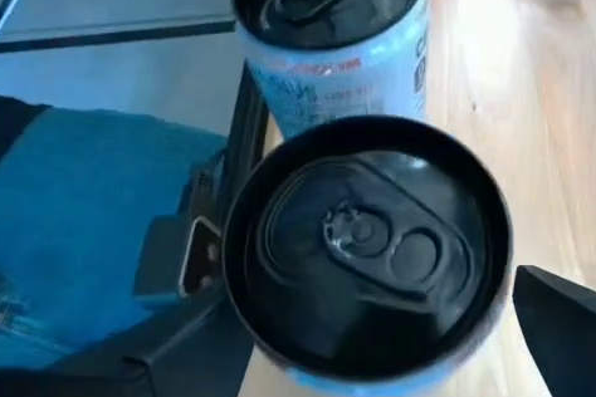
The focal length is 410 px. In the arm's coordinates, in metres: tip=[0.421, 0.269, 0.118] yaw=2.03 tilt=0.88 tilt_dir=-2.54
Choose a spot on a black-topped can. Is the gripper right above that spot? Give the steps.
Black-topped can: pixel (369, 256)
Where the gripper would land: (395, 290)
Error right in the image ≈ -0.004 m
Error up in the image ≈ 0.000 m
Image right, in the arm's axes = (cos(yaw), sin(yaw)) = (cos(2.03), sin(2.03)) = (-0.443, 0.896)
Image up, in the arm's axes = (-sin(yaw), cos(yaw)) = (-0.896, -0.443)
Move = error right × image right + error up × image up = -0.004 × (-0.443, 0.896) + 0.000 × (-0.896, -0.443) = (0.002, -0.004) m
Target = tip + move = (0.421, 0.269) + (0.002, -0.004) = (0.423, 0.265) m
Distance to move = √(0.002² + (-0.004)²) = 0.004 m
Lined up (within 0.02 m)? 0.004 < 0.02, so yes
